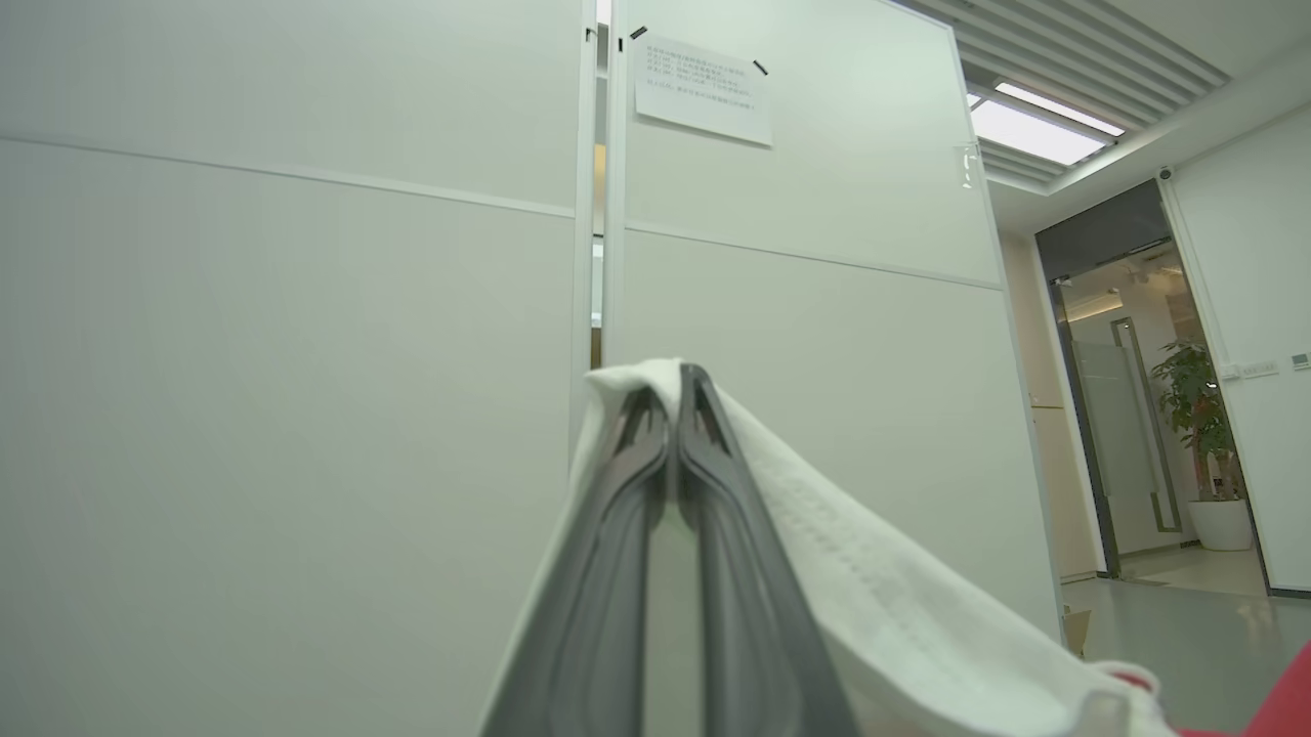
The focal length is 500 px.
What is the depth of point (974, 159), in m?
1.260
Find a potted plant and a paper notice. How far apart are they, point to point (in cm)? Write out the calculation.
Potted plant: at (1194, 409), depth ≈ 340.4 cm
Paper notice: at (702, 91), depth ≈ 102.0 cm
Gap across the image ≈ 388.8 cm
Depth gap = 340.4 − 102.0 = 238.4 cm
Total distance = √(gap across the image² + depth gap²) = √(388.8² + 238.4²) = 456.1 cm
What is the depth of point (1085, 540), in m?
3.491
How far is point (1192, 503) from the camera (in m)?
3.637
